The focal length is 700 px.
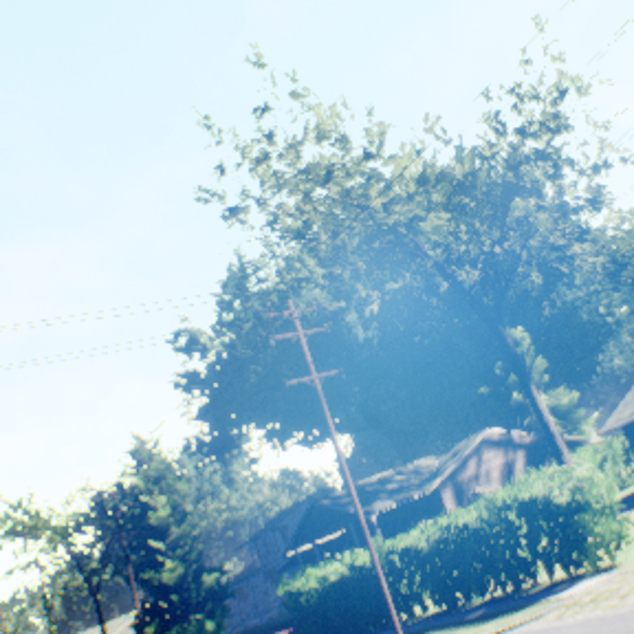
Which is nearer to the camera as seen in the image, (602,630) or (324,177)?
(602,630)

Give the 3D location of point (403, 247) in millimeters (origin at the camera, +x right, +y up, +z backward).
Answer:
(5135, 4004, -39384)

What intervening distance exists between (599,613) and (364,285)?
51.8m

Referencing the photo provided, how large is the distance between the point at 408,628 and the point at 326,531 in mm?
20539

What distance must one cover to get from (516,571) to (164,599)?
154 feet

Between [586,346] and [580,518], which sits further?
[586,346]

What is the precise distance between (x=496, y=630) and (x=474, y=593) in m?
6.86

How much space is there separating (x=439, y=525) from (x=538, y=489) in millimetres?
5590

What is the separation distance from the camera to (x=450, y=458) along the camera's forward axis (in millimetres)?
46089

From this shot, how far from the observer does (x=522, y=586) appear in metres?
23.6

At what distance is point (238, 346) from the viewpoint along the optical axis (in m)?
75.1

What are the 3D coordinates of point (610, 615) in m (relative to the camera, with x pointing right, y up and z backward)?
(6.16, -6.13, -14.47)

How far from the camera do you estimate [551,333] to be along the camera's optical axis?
246 ft

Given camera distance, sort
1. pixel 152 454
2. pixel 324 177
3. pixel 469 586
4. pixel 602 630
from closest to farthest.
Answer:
pixel 602 630
pixel 469 586
pixel 324 177
pixel 152 454

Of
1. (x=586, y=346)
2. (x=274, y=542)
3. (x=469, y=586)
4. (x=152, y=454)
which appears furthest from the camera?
(x=274, y=542)

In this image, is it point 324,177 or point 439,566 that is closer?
point 439,566

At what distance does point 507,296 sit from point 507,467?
2303cm

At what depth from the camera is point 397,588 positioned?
27.7 meters

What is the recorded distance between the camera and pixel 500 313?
126 feet

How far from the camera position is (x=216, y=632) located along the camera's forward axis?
1791 inches

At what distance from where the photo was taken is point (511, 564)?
2259 cm

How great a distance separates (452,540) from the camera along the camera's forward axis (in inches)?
984

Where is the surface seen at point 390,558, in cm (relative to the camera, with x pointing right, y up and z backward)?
(305, -886, -2753)
